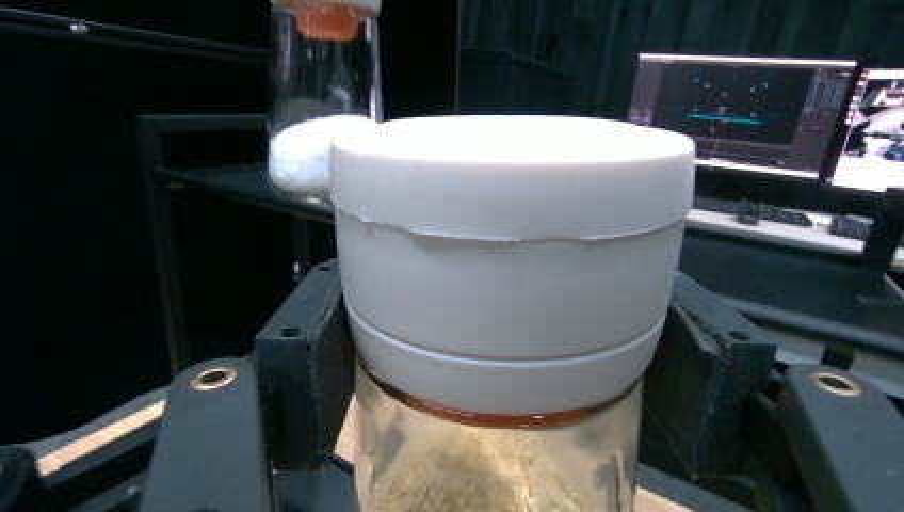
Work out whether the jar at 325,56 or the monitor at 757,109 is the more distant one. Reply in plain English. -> The more distant is the monitor.
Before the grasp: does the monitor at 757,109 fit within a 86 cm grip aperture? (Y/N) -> Y
